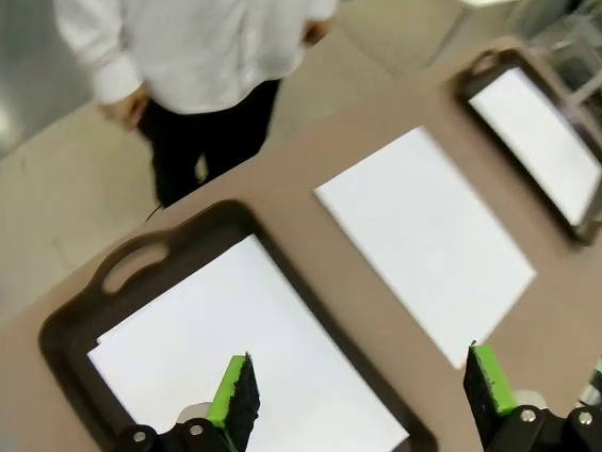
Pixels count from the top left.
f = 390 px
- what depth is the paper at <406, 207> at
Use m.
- Depth: 0.518 metres.
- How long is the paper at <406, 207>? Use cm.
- It's about 29.7 centimetres long.
